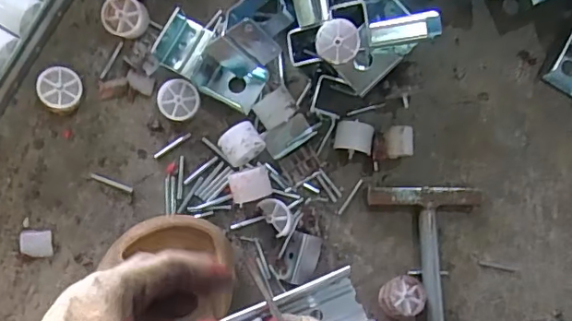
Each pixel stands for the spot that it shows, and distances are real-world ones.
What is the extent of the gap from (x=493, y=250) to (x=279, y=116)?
0.236 metres

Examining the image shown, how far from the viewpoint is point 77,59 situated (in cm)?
47.1

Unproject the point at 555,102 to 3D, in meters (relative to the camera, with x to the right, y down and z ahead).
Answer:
(0.259, -0.055, 0.512)

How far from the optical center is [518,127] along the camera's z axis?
0.506 metres

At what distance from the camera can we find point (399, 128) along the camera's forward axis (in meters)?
0.462

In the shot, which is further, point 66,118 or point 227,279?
point 66,118

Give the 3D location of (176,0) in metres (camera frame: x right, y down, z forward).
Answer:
(-0.099, -0.144, 0.481)

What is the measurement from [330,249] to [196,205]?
126 mm

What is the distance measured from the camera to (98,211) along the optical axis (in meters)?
0.466

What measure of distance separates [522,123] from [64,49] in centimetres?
42.6

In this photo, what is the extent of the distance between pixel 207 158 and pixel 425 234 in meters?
0.207

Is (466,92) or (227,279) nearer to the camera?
(227,279)

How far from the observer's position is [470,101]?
50.4 centimetres

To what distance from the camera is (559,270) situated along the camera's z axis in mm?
499

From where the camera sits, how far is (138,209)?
46.8 cm

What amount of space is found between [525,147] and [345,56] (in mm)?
210

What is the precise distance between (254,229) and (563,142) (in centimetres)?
30.5

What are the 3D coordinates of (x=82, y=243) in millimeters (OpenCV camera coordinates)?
(-176, 72, 463)

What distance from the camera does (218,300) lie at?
42.5 cm

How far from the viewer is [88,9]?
1.558 feet
